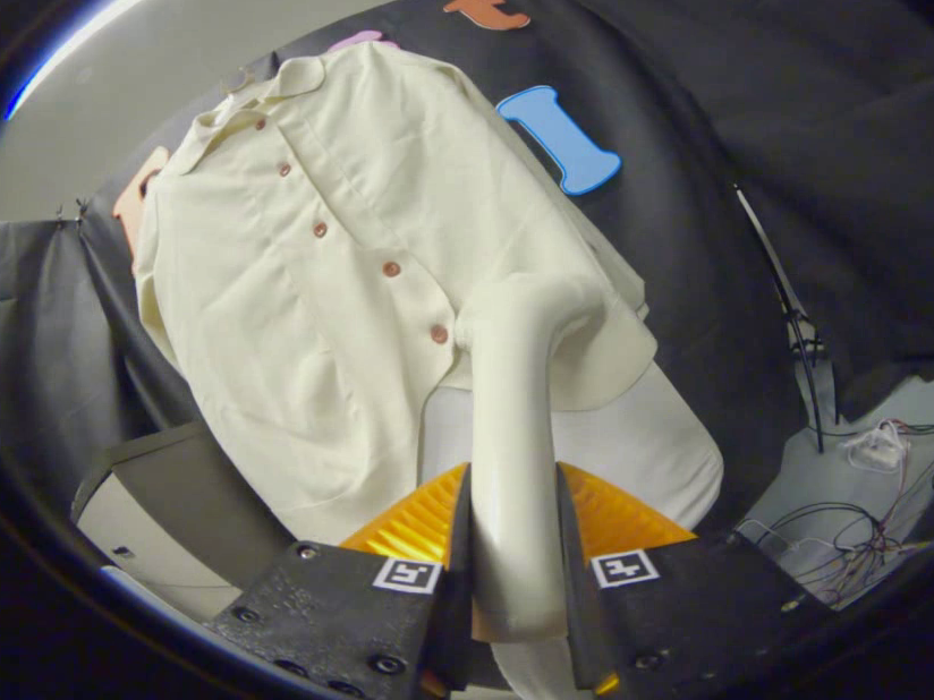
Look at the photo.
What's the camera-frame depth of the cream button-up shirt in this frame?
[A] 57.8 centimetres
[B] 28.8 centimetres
B
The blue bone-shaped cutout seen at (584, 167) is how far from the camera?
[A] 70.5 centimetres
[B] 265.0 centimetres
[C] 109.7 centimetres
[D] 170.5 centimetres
A
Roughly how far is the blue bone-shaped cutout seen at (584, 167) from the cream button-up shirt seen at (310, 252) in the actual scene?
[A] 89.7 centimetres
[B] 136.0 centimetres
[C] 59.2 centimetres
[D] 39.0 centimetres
C
